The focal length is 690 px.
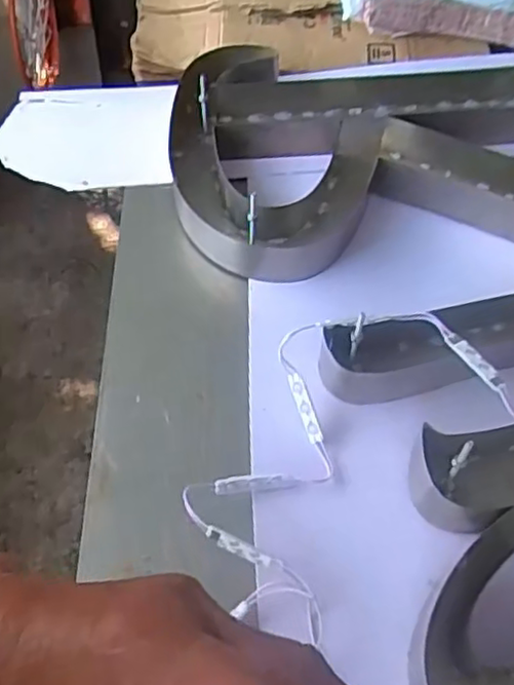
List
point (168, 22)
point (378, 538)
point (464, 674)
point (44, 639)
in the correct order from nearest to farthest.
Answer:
point (44, 639) < point (464, 674) < point (378, 538) < point (168, 22)

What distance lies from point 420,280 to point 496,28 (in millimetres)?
428

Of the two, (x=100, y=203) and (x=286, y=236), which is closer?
(x=286, y=236)

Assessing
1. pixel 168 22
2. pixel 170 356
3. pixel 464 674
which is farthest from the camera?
pixel 168 22

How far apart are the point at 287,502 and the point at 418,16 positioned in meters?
0.66

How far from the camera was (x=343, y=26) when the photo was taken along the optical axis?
88.1 cm

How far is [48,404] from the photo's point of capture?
146.8cm

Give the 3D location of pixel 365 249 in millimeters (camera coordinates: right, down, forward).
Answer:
(110, -95, 700)

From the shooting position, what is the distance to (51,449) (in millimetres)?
1435

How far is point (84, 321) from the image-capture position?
1603mm

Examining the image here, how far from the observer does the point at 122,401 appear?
23.94 inches

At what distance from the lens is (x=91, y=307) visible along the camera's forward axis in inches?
63.87

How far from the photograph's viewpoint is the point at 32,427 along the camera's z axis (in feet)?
4.75

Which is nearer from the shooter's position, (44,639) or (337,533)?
(44,639)

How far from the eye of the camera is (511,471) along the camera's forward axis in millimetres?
576

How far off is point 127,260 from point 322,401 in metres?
0.26

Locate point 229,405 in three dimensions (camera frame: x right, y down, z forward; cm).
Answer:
(-2.4, 5.3, 60.0)

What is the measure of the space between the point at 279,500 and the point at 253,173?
1.253 ft

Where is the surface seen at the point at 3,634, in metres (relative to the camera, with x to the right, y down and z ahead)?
(-0.090, 0.103, 0.247)

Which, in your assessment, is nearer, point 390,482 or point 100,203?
point 390,482

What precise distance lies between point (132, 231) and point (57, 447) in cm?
82.7

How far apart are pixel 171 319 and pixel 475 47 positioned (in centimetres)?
56.2

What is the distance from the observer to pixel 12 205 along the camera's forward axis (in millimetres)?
1830
